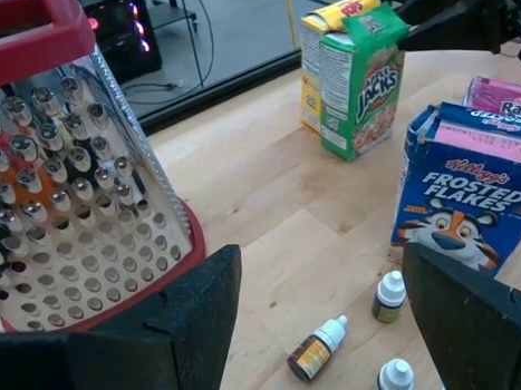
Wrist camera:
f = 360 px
> To drag the grater away from the small bottle @ (x=319, y=345), should I pull it leftward in the picture?
Yes
> If the camera pans left, does the grater leave the frame earlier or later than whatever is at the centre right now?
Later
> If a hand at the photo's centre retreats from the blue carton @ (x=482, y=157), does it go left or right?
Left
